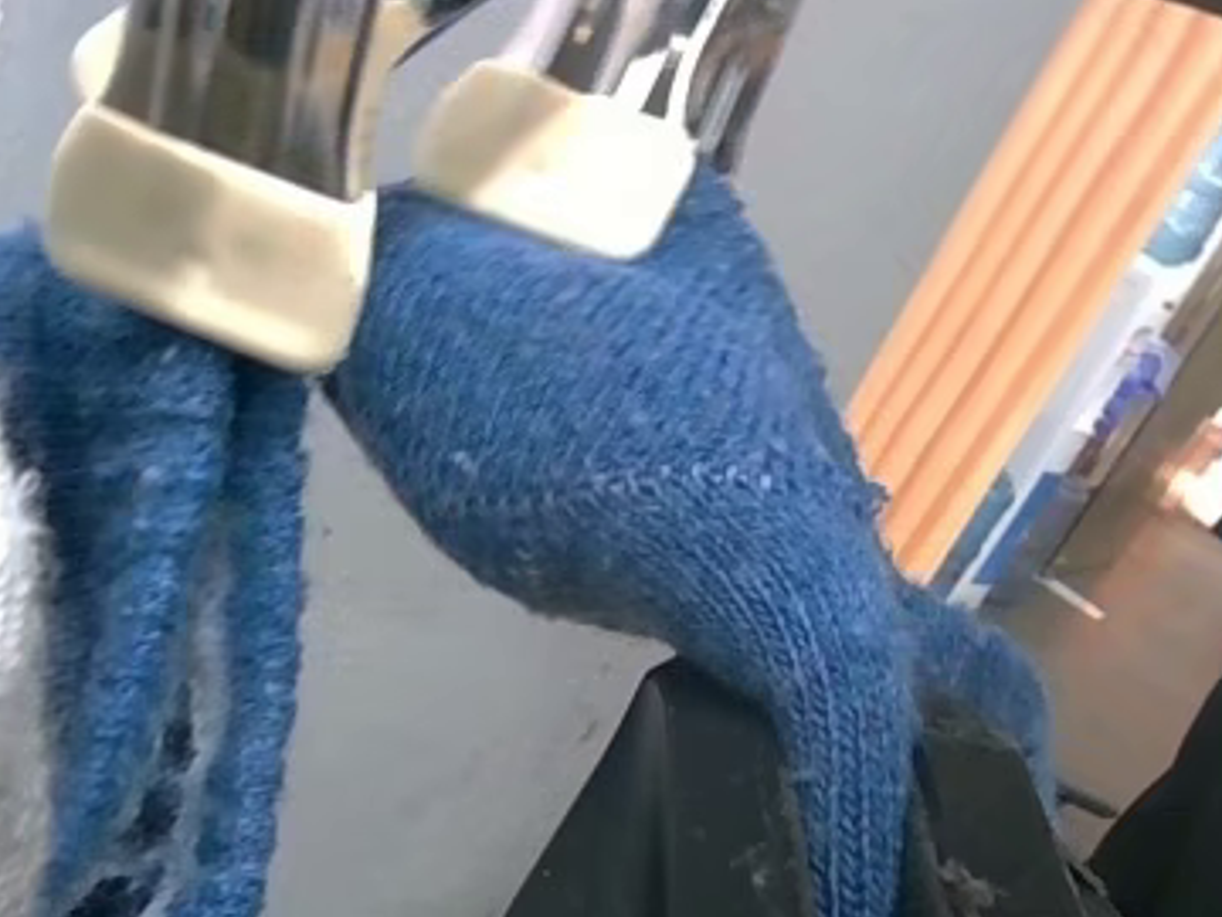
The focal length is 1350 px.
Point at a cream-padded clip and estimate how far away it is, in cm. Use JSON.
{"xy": [558, 151], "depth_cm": 9.0}
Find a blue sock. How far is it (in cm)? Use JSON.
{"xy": [612, 422], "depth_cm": 8.1}
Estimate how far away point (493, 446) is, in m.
0.081
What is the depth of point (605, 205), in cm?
9.0
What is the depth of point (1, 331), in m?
0.082
